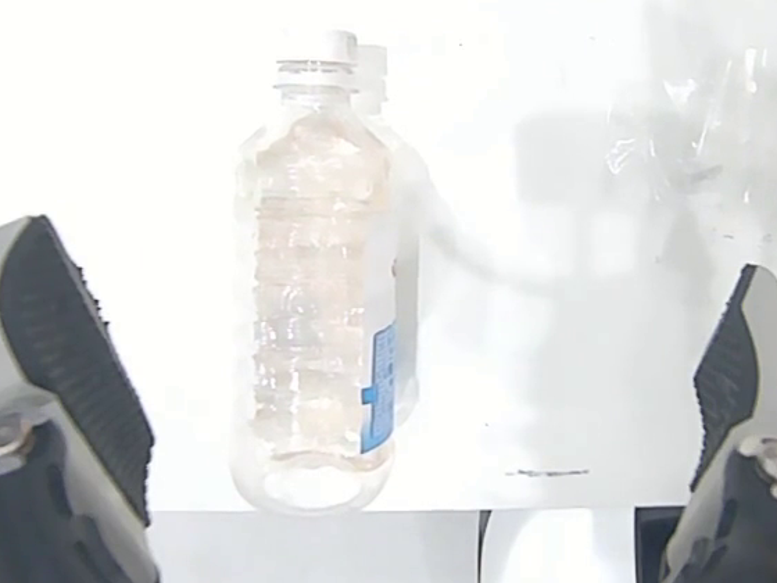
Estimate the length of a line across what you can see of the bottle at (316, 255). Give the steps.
Actual size ≈ 17.3 cm
Endpoints: (311, 512), (321, 37)
Apparent size = √((321 − 311)² + (512 − 37)²) = 475 px
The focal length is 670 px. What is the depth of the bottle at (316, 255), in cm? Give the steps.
Distance from the camera = focal length × actual size / apparent size = 670 × 17.3 / 475 = 24.4 cm
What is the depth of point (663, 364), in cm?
28.6
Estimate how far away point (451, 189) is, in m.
0.282
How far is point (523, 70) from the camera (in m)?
0.269
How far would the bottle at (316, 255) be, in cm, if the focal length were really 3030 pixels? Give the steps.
Distance from the camera = focal length × actual size / apparent size = 3030 × 17.3 / 475 = 110.4 cm
